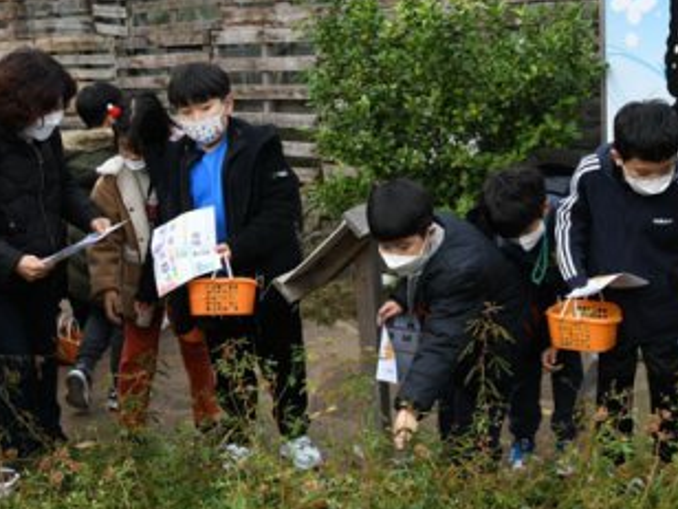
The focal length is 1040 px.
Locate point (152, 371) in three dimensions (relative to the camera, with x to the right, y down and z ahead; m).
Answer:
(-0.75, 0.47, 4.22)

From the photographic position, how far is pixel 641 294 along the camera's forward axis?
348cm

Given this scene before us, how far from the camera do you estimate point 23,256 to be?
368 cm

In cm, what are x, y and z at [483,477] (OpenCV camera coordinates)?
(39, 61, 283)

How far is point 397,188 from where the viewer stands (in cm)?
326

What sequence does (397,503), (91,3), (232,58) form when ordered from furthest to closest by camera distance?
(91,3) > (232,58) > (397,503)

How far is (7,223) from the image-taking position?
3822mm

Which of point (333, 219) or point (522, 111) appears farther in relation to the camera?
point (333, 219)

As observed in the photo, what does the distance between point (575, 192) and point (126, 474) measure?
5.80ft

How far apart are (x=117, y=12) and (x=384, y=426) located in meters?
7.54

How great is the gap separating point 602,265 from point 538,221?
0.94 feet

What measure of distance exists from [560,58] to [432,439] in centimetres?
289

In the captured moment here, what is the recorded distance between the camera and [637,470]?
280cm

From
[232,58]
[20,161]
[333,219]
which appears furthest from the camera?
[232,58]

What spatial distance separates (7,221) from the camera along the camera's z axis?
3820 mm

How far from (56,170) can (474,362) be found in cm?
177

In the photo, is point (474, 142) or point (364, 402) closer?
point (364, 402)

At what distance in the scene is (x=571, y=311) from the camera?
3.33 m

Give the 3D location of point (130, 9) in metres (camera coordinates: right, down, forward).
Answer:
(-2.01, -2.37, 10.13)

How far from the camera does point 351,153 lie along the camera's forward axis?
5876mm

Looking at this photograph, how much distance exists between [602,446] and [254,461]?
98 cm

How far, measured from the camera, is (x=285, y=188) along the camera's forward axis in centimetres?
397

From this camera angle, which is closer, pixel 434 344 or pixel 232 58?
pixel 434 344
